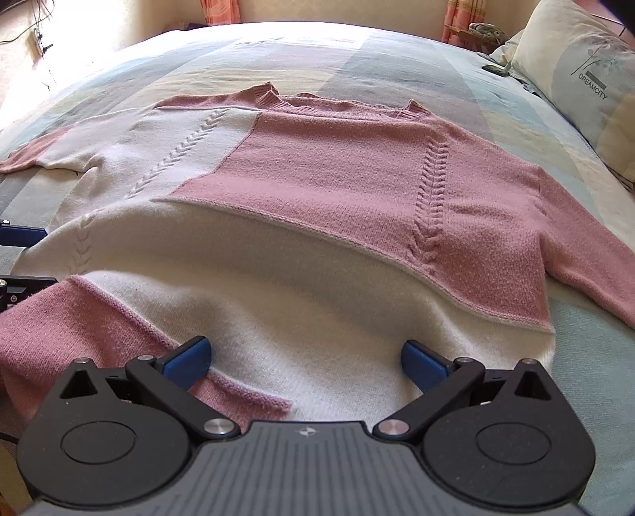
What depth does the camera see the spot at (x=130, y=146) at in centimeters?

Roughly 27.4 centimetres.

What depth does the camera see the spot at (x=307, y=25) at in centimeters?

Roughly 88.1 centimetres.

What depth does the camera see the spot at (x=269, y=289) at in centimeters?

Roughly 16.1 centimetres.

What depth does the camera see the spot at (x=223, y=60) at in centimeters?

Roughly 47.9 centimetres.

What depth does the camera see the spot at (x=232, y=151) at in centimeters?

Roughly 25.4 centimetres.

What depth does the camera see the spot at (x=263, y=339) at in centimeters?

Roughly 14.7 centimetres.

